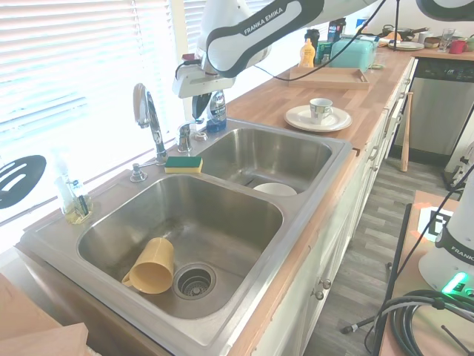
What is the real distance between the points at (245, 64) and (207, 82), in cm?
21.0
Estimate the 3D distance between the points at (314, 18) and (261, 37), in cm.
10.0
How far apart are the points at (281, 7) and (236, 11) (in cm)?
16.1
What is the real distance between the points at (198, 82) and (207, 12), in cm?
16.5
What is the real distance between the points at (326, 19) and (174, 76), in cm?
37.9
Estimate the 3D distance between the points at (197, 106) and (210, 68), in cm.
13.5
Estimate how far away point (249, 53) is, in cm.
58.1
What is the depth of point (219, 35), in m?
0.58
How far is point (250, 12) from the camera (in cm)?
65.4
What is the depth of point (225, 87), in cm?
85.3
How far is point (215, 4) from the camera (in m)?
0.64
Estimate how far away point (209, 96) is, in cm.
84.2
